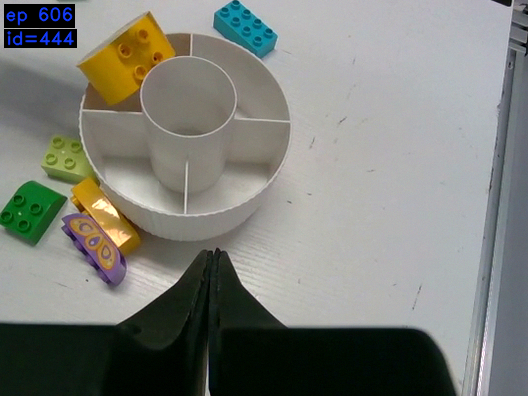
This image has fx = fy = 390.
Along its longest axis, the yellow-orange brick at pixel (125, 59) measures 5.8 cm.
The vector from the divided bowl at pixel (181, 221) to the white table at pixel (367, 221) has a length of 19.3 cm.
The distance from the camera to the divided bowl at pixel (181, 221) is 26.0 cm.
